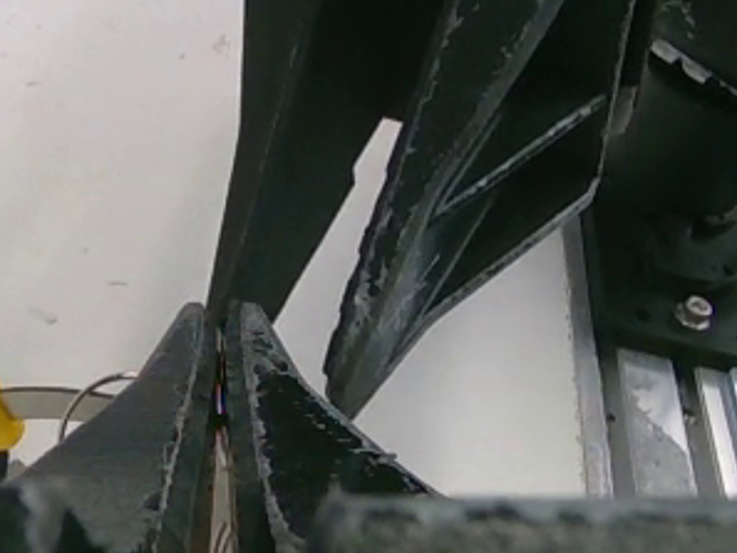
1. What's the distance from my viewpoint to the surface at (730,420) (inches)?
14.9 in
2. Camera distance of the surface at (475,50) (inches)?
6.1 in
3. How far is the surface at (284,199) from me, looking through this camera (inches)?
6.8 in
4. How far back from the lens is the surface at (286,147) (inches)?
6.6 in
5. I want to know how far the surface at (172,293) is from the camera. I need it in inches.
13.7 in
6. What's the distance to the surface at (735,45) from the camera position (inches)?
14.2 in
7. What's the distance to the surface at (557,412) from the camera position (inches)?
14.0 in
